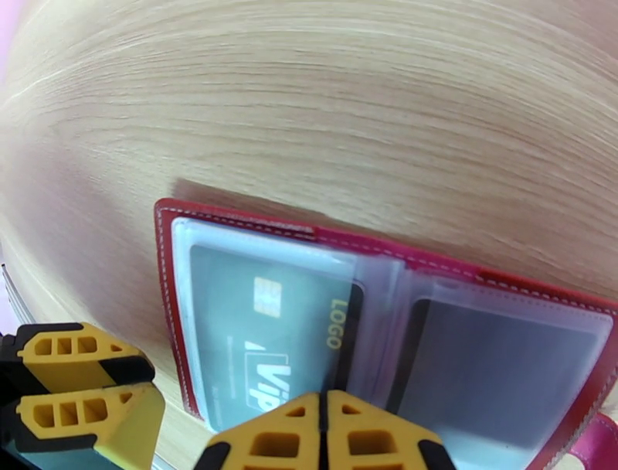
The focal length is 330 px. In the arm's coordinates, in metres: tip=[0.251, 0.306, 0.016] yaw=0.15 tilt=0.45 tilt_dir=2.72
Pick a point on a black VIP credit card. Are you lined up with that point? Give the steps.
Black VIP credit card: pixel (277, 324)
Going straight down, the gripper lands at: (340, 385)
Error right in the image: about -0.015 m
Error up in the image: about 0.025 m
Image right, in the arm's axes = (cos(yaw), sin(yaw)) = (cos(0.15), sin(0.15)) = (0.989, 0.149)
Image up, in the arm's axes = (-sin(yaw), cos(yaw)) = (-0.149, 0.989)
Move = error right * image right + error up * image up = -0.015 * (0.989, 0.149) + 0.025 * (-0.149, 0.989) = (-0.019, 0.022) m
New position = tip + move = (0.251, 0.306) + (-0.019, 0.022) = (0.232, 0.328) m
Length of the move = sqrt((-0.019)^2 + 0.022^2) = 0.029 m
Lined up (within 0.02 m)? 0.029 >= 0.02, so no
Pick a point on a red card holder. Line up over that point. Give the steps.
Red card holder: pixel (500, 283)
Going straight down, the gripper lands at: (340, 385)
Error right in the image: about 0.042 m
Error up in the image: about 0.042 m
Image right, in the arm's axes = (cos(yaw), sin(yaw)) = (cos(0.15), sin(0.15)) = (0.989, 0.149)
Image up, in the arm's axes = (-sin(yaw), cos(yaw)) = (-0.149, 0.989)
Move = error right * image right + error up * image up = 0.042 * (0.989, 0.149) + 0.042 * (-0.149, 0.989) = (0.035, 0.048) m
New position = tip + move = (0.251, 0.306) + (0.035, 0.048) = (0.286, 0.354) m
Length of the move = sqrt(0.035^2 + 0.048^2) = 0.059 m
Lined up before moving (within 0.02 m)? 0.059 >= 0.02, so no
